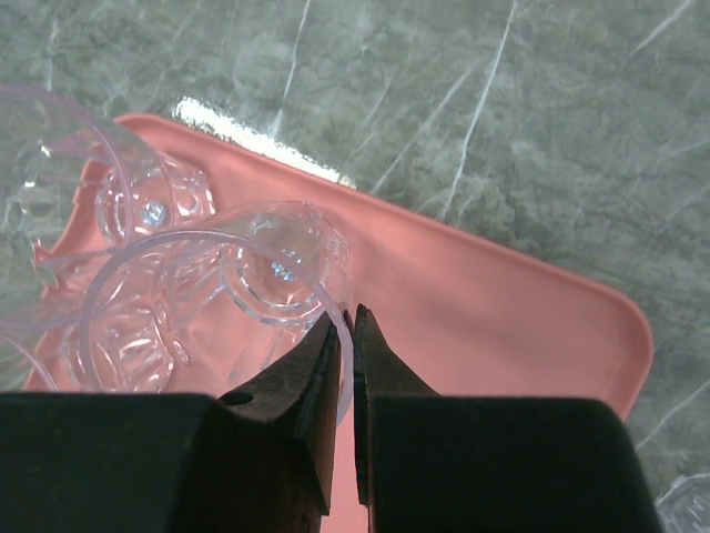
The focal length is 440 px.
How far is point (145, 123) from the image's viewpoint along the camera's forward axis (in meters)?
0.231

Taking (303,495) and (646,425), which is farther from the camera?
(646,425)

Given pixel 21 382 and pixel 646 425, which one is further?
pixel 21 382

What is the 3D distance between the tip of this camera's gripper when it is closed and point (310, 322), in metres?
0.078

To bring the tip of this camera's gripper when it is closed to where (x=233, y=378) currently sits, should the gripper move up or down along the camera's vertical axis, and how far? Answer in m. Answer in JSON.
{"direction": "down", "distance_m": 0.044}

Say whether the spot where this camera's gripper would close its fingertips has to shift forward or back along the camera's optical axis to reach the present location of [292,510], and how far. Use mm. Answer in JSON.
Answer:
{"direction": "back", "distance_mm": 85}

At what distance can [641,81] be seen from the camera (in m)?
0.211

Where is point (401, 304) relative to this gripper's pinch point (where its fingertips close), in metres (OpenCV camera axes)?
(0.025, 0.003, 0.081)

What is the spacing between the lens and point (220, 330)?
231 millimetres

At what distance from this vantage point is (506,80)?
21.6 centimetres

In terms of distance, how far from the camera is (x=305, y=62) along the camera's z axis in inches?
8.79

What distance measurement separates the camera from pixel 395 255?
22.8 centimetres

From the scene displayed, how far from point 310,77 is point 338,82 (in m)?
0.015

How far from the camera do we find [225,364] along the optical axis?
0.775 feet

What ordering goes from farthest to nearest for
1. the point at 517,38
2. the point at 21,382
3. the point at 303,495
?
1. the point at 21,382
2. the point at 517,38
3. the point at 303,495

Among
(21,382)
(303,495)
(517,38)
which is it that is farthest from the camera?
(21,382)

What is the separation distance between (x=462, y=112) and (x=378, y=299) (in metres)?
0.104

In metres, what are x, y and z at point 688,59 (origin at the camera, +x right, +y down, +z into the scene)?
(0.157, -0.099, 0.208)

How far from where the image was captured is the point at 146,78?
231 millimetres

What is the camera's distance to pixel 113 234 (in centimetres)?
23.7

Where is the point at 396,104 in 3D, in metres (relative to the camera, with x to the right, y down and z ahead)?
(0.017, -0.081, 0.222)

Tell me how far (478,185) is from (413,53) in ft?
0.243

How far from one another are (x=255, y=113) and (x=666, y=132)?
20.7 centimetres

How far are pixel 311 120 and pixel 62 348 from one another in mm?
193

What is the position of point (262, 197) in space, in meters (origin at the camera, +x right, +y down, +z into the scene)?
(-0.053, -0.035, 0.230)

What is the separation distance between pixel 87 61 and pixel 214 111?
2.98 inches
